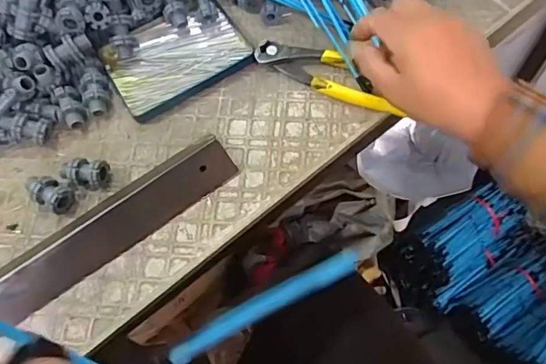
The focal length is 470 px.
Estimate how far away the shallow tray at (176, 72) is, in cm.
45.3
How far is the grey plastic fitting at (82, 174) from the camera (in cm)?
40.2
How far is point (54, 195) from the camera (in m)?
0.385
